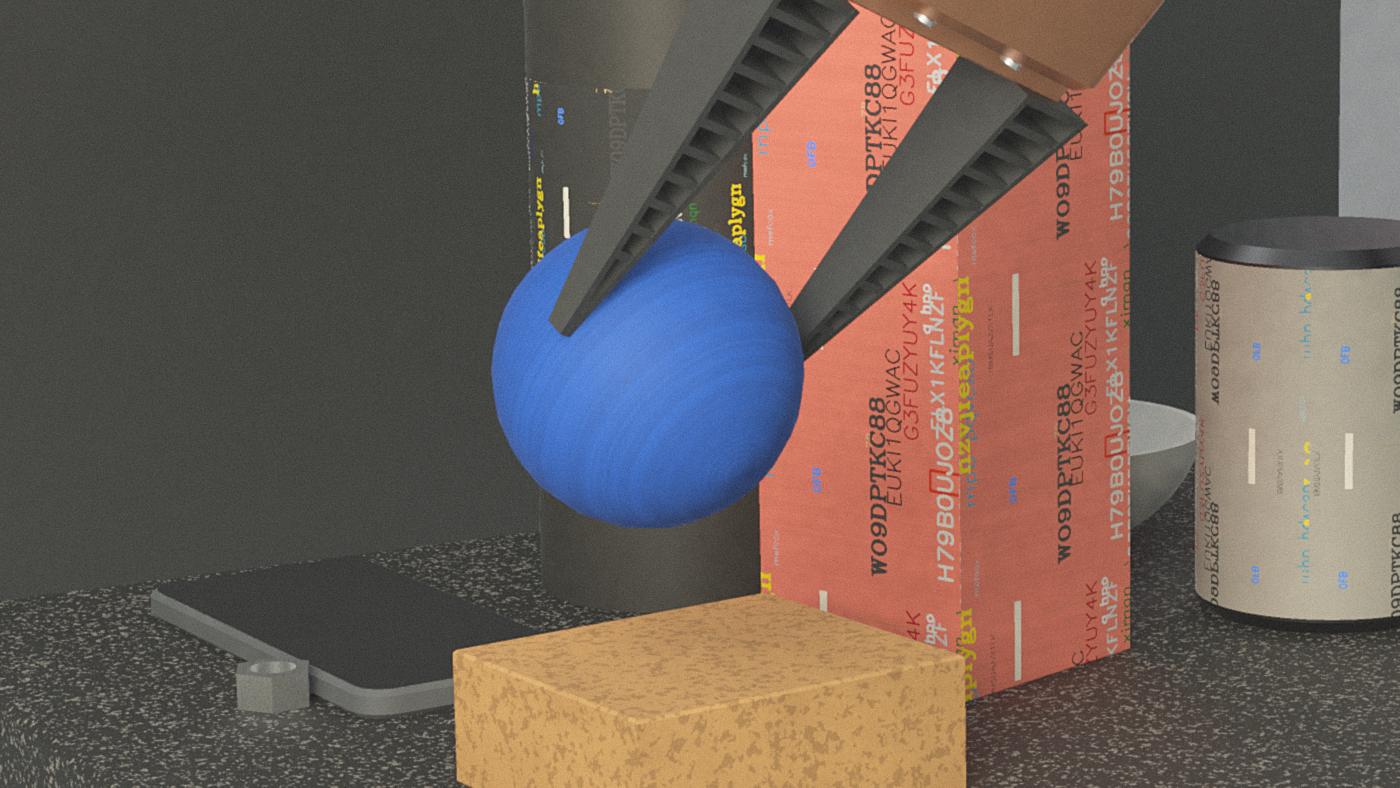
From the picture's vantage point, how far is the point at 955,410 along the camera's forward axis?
3.342ft

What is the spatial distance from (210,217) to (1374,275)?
478 mm

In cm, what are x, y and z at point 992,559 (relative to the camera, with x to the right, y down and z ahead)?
(7.8, 4.4, 103.5)

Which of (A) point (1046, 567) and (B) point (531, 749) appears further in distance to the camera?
(A) point (1046, 567)

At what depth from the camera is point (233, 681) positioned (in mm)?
1074

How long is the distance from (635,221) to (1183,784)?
256 millimetres

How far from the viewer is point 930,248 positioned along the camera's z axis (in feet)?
2.779

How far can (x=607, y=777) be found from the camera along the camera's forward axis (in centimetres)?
91.1

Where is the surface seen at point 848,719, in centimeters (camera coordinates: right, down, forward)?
(3.6, 7.8, 93.2)

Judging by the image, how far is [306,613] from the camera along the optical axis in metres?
1.115

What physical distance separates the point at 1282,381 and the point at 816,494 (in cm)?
13.8

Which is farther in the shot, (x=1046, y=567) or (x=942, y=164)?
(x=1046, y=567)

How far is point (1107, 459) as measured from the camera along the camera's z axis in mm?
1067

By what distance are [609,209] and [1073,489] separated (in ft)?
0.998

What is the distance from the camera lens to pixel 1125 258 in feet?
3.487

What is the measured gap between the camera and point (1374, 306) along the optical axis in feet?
3.537

